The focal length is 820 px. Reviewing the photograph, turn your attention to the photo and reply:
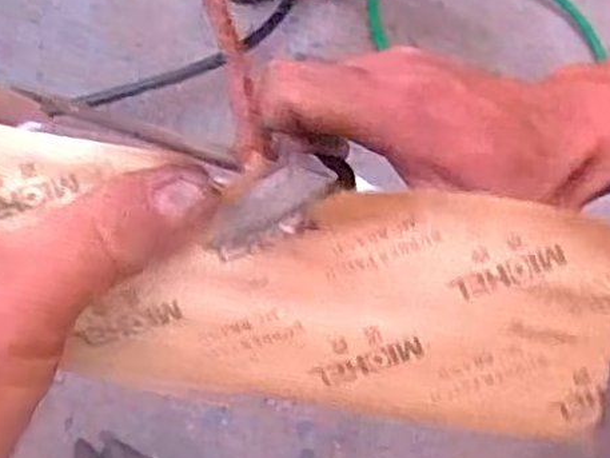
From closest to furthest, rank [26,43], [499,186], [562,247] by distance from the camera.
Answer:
[562,247]
[499,186]
[26,43]

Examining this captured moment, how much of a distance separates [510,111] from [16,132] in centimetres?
16.5

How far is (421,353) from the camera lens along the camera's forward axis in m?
0.229

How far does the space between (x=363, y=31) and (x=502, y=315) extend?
1.917ft

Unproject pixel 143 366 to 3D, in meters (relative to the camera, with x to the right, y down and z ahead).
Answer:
(-0.047, 0.040, 0.239)

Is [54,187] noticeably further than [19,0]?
No

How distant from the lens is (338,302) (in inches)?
9.00

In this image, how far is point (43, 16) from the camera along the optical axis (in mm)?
751

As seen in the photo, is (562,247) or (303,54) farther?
(303,54)

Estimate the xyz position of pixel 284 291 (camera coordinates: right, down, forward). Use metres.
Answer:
(-0.006, 0.018, 0.229)

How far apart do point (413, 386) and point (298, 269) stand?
0.047 m

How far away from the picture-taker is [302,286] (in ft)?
0.750

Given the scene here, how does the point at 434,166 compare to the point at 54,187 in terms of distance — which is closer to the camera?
the point at 54,187

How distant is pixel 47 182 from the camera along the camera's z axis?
23.4 cm

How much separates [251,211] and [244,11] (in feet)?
1.916

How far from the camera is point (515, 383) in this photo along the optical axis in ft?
0.757

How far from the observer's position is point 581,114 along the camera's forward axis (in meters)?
0.298

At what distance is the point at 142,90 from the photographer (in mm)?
710

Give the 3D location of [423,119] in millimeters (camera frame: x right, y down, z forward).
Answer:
(40, -37, 272)

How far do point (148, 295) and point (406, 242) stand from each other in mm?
74

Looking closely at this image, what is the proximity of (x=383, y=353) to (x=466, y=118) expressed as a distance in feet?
0.306

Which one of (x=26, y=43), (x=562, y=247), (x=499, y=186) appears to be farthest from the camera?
(x=26, y=43)

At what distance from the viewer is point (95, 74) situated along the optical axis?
0.738 m
